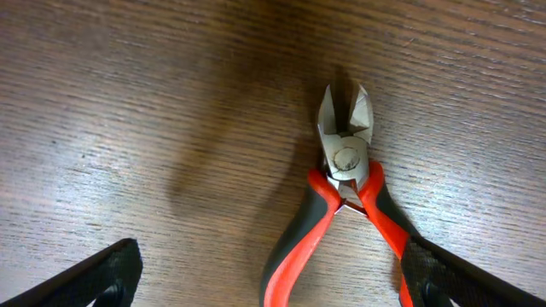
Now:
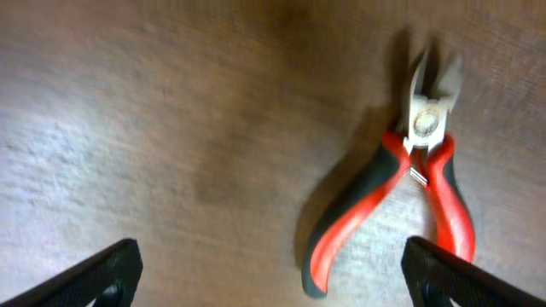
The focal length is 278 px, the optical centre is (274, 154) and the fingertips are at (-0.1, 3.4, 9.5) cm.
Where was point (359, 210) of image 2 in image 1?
[304, 246]
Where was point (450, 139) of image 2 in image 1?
[377, 167]
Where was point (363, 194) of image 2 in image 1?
[303, 234]
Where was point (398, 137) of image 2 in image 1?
[320, 177]
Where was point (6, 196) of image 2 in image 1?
out of view
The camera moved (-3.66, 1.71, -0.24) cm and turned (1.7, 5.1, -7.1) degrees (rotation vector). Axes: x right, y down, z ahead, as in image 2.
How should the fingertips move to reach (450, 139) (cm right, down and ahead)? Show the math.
Match in image 1: (377, 167)
Lens distortion: small
Without the rotation = (377, 167) rotated by (-1.7, -5.1, 7.1) degrees = (347, 186)
Shift in x = 347 − 450 = -103 px
Pixels from centre = 347 − 274 = 73 px
Depth = (focal length × move right − pixels from centre × move ahead) / shift = (278 × (-3.66) − 73 × (-0.24)) / (-103) = (-1017.48 − (-17.52)) / (-103) = -999.96 / (-103) = 9.7 cm
Right of the camera = (x − centre x) × depth / focal length = (450 − 274) × 9.7 / 278 = 6.1 cm
Down from the camera = (y − centre y) × depth / focal length = (139 − 154) × 9.7 / 278 = -0.5 cm
Offset = (right, down, depth) − fingertips = (6.1, -0.5, 9.7) − (-0.1, 3.4, 9.5) = (6.2, -3.9, 0.2) cm
Is that point where the fingertips would close? no
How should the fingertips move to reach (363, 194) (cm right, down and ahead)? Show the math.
Match in image 1: (303, 234)
Lens distortion: small
Without the rotation = (303, 234) rotated by (-1.7, -5.1, 7.1) degrees = (268, 244)
Shift in x = 268 − 363 = -95 px
Pixels from centre = 268 − 274 = -6 px
Depth = (focal length × move right − pixels from centre × move ahead) / shift = (278 × (-3.66) − (-6) × (-0.24)) / (-95) = (-1017.48 − 1.44) / (-95) = -1018.92 / (-95) = 10.7 cm
Right of the camera = (x − centre x) × depth / focal length = (363 − 274) × 10.7 / 278 = 3.4 cm
Down from the camera = (y − centre y) × depth / focal length = (194 − 154) × 10.7 / 278 = 1.5 cm
Offset = (right, down, depth) − fingertips = (3.4, 1.5, 10.7) − (-0.1, 3.4, 9.5) = (3.5, -1.9, 1.2) cm
Is that point where the fingertips would close? no
